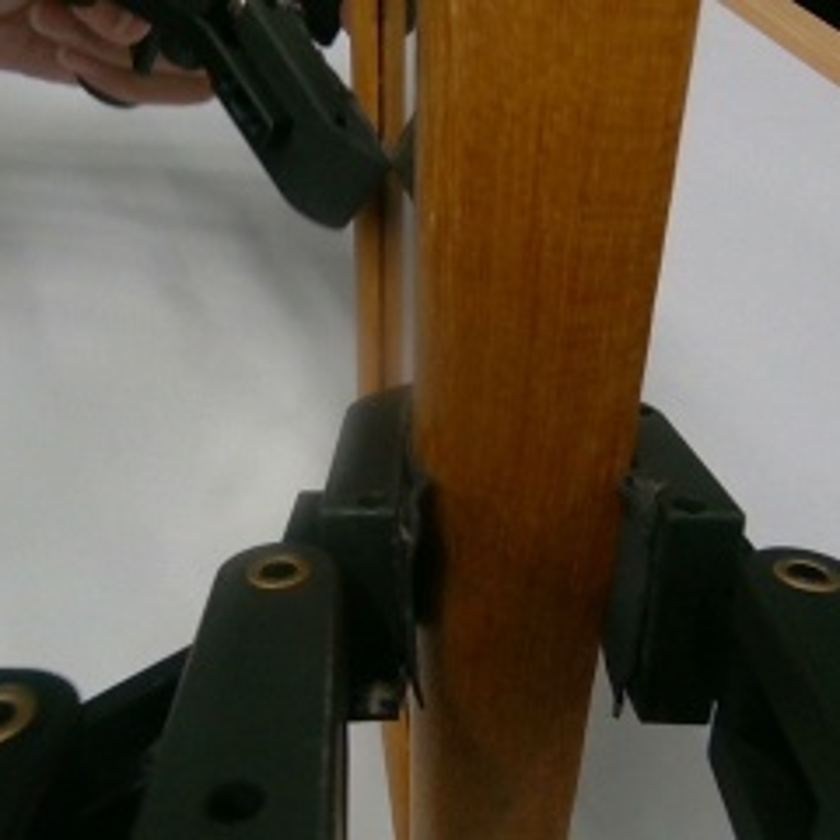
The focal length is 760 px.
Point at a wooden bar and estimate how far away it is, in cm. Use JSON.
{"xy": [551, 75], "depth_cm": 6.3}
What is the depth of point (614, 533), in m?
0.084
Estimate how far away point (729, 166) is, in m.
0.362
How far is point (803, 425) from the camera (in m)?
0.269
